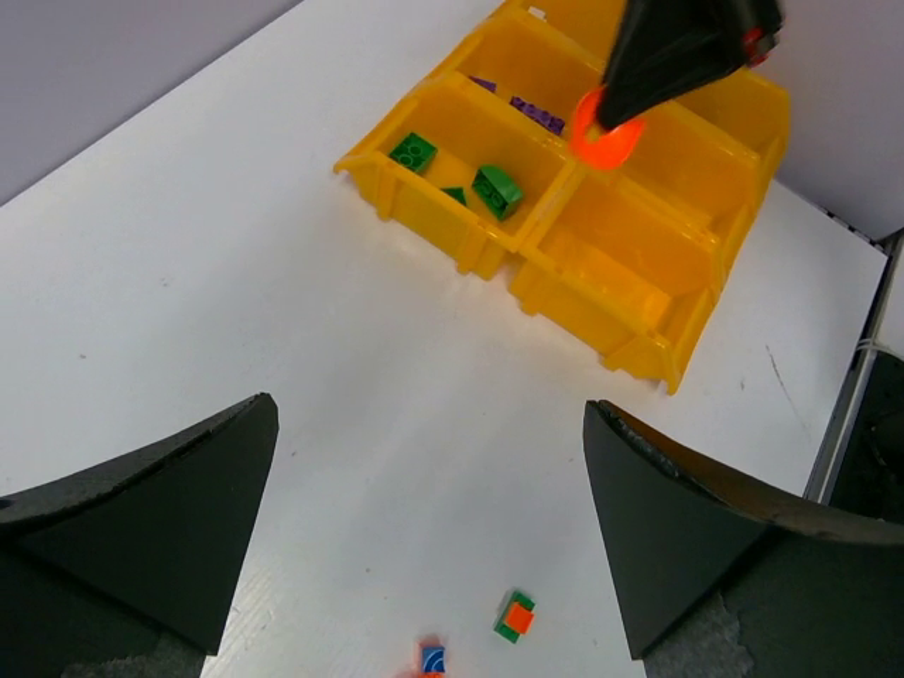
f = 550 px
Query: how far do the fingers have to go forward to get to the green brick located at column 495, row 184
No need to be exact. Don't use digits.
Result: thirty-six centimetres
Query: Sideways move to line up with the green brick located at column 495, row 184, please. No need to be exact. Don't use digits.
Result: four centimetres to the right
Query: How far do the arm's fingertips sit from the small orange brick located at column 519, row 617? No need to be exact. Don't use digits.
Result: thirty-one centimetres
